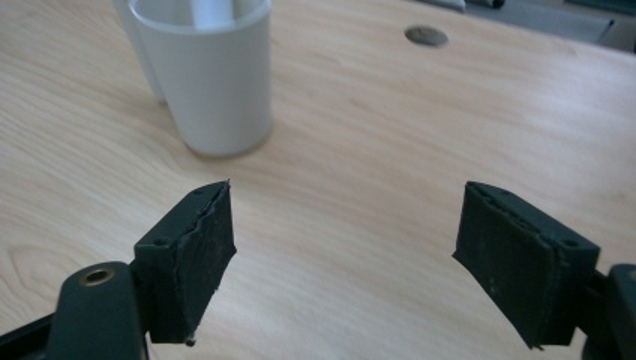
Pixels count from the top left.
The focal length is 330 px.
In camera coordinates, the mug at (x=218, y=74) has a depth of 19cm.
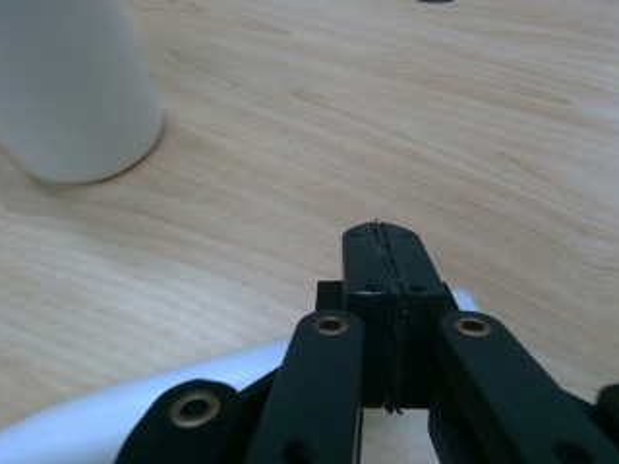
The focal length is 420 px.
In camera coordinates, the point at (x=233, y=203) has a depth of 19cm.
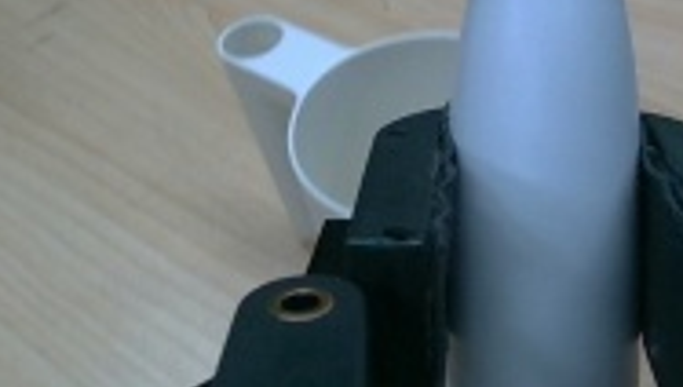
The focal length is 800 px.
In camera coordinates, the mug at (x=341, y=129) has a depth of 24cm.
